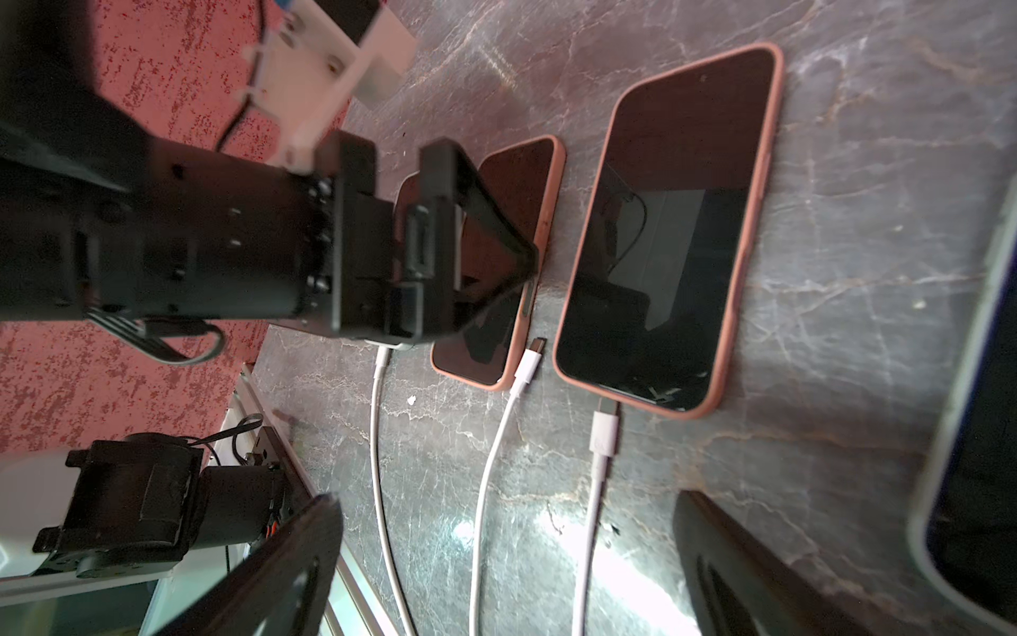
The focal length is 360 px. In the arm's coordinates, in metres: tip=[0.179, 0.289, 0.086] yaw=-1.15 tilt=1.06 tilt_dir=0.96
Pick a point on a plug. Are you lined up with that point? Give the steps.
Plug: pixel (534, 348)
Going straight down, the gripper lands at: (629, 501)
Offset right in the image ~ -0.046 m
Offset up in the image ~ 0.070 m
Image right, in the arm's axes = (cos(yaw), sin(yaw)) = (cos(-1.15), sin(-1.15)) = (0.408, -0.913)
Image up, in the arm's axes = (-sin(yaw), cos(yaw)) = (0.913, 0.408)
Move = offset right * image right + offset up * image up = -0.046 * (0.408, -0.913) + 0.070 * (0.913, 0.408) = (0.045, 0.071) m
Goal = tip + move = (0.179, 0.289) + (0.045, 0.071) = (0.224, 0.360) m
Length of the move = sqrt(0.045**2 + 0.071**2) = 0.084 m
Lined up (within 0.02 m)? 0.084 >= 0.02, so no
